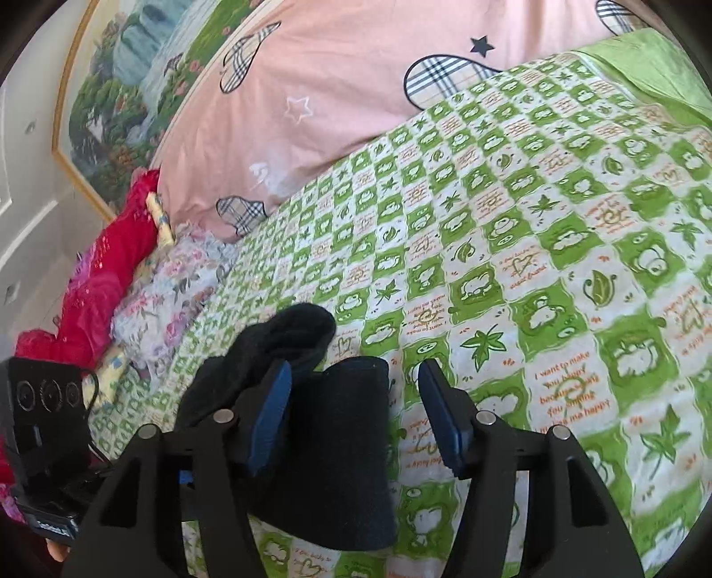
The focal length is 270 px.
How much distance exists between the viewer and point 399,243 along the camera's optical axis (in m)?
0.301

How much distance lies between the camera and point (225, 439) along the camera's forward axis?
6.5 centimetres

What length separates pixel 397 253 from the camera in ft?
0.959

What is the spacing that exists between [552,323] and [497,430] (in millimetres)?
88

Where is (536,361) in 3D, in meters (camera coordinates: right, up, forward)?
(0.093, -0.035, 0.114)

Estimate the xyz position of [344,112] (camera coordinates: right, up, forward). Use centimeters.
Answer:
(-1.5, 33.0, 42.2)

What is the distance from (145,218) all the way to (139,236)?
3.08 inches

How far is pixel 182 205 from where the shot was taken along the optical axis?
2.077 feet

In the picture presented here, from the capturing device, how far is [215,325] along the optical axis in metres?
0.506

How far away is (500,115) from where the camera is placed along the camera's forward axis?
0.267 m

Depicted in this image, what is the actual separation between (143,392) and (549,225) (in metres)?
0.874

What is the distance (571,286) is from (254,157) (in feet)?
1.921

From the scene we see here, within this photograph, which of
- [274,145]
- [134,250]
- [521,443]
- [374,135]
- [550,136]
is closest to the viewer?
[521,443]

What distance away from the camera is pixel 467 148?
0.957 feet

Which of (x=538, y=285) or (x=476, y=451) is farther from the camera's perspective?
(x=538, y=285)

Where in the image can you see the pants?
(329, 445)

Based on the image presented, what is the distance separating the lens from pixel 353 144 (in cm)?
45.8

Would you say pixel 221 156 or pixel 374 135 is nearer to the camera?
pixel 374 135
